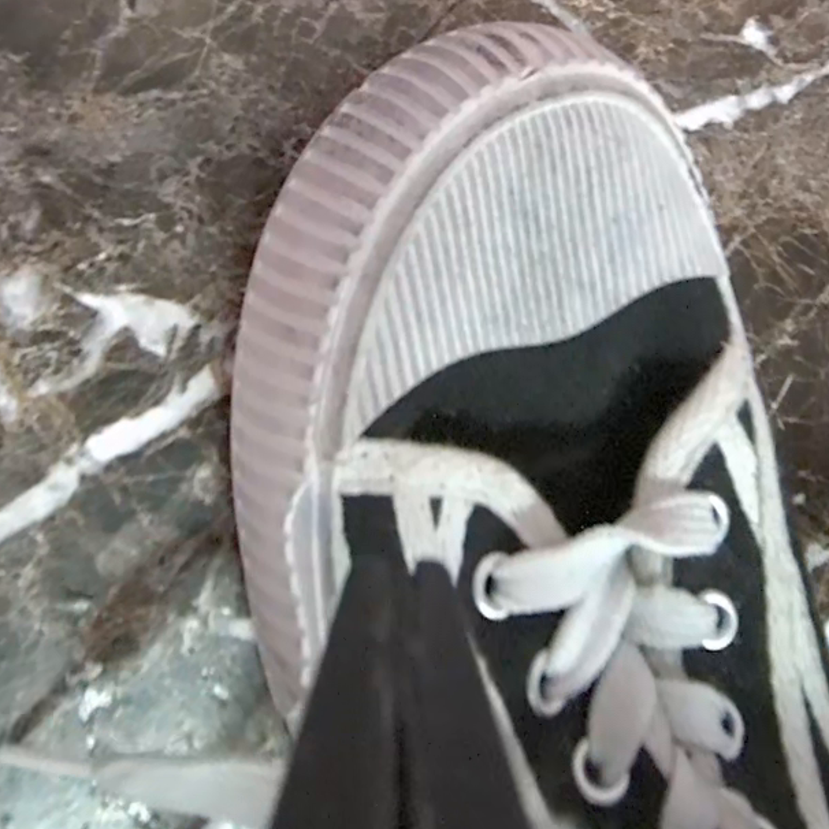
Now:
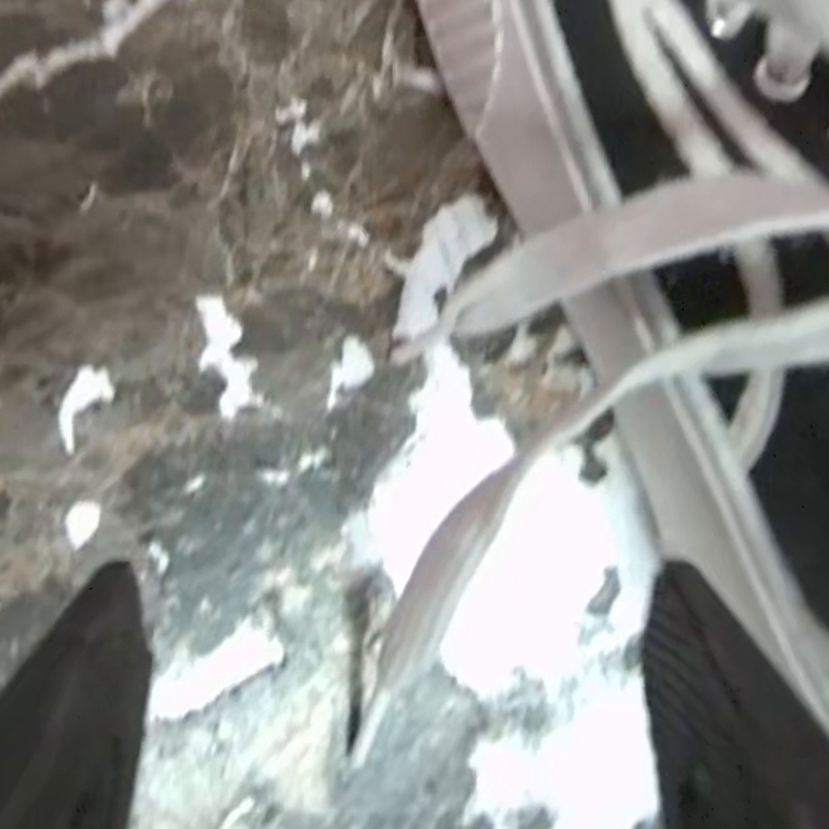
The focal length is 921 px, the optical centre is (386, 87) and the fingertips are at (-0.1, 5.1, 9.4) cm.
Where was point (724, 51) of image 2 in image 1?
[541, 740]
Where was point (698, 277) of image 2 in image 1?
out of view
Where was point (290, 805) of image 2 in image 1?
out of view
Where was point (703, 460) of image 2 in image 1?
out of view
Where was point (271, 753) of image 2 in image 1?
out of view
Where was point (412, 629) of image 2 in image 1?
out of view
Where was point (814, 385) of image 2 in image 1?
out of view
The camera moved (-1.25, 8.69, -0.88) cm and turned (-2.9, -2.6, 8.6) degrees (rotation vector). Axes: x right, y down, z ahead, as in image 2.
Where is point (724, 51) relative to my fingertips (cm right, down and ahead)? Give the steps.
In image 1: (541, 740)
Lens distortion: small
With the camera's turn undone = (541, 740) rotated by (2.9, 2.6, -8.6) degrees = (669, 647)
Parallax in y = 647 − 51 = 596 px
Pixels from centre = 647 − 87 = 560 px
Depth = (focal length × move down − pixels from centre × move ahead) ÷ parallax = (921 × 8.69 − 560 × (-0.88)) ÷ 596 = (8003.49 − (-492.8)) ÷ 596 = 8496.29 ÷ 596 = 14.3 cm
Right of the camera = (x − centre x) × depth ÷ focal length = (724 − 386) × 14.3 ÷ 921 = 5.2 cm
Down from the camera = (y − centre y) × depth ÷ focal length = (51 − 87) × 14.3 ÷ 921 = -0.6 cm
From the fingertips = (right, down, depth) − fingertips = (5.2, -0.6, 14.3) − (-0.1, 5.1, 9.4) = (5.3, -5.7, 4.9) cm
Would the fingertips close on that exact spot? no
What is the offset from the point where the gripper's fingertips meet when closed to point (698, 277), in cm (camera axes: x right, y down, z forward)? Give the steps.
In image 1: out of view, so can't triangulate
Depth ≈ 14.6 cm
Right of the camera ≈ 5.0 cm
Down from the camera ≈ 2.8 cm
From the fingertips = (right, down, depth) − fingertips = (5.0, 2.8, 14.6) − (-0.1, 5.1, 9.4) = (5.1, -2.3, 5.2) cm
Would the fingertips close on that exact spot? no
